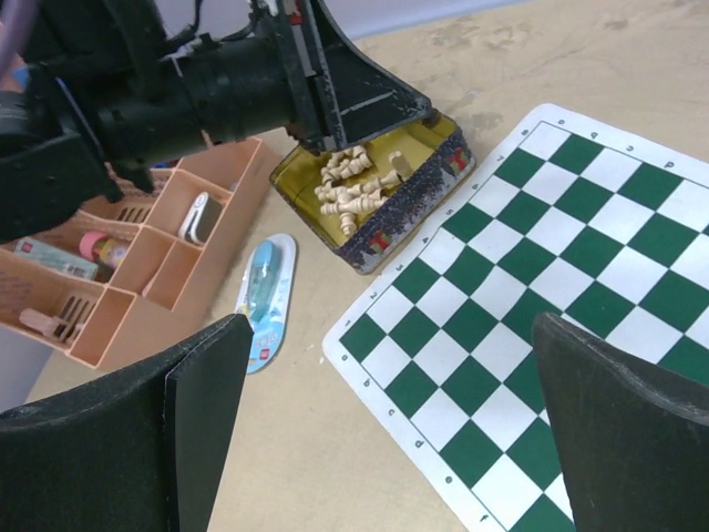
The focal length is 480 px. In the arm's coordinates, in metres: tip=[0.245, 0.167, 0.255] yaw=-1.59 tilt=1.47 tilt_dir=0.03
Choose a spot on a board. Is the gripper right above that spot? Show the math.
Board: pixel (596, 229)
Going straight down, the gripper lands at: (554, 461)
Error right in the picture ~ 0.066 m
Error up in the picture ~ 0.176 m
Picture right, in the arm's axes = (cos(yaw), sin(yaw)) = (cos(-1.59), sin(-1.59)) = (-0.019, -1.000)
Picture up, in the arm's axes = (-sin(yaw), cos(yaw)) = (1.000, -0.019)
Move = error right * picture right + error up * picture up = 0.066 * (-0.019, -1.000) + 0.176 * (1.000, -0.019) = (0.175, -0.069) m
Target = tip + move = (0.245, 0.167) + (0.175, -0.069) = (0.420, 0.098) m
Distance to move = sqrt(0.175**2 + (-0.069)**2) = 0.188 m
Lined up (within 0.02 m)? 0.188 >= 0.02, so no
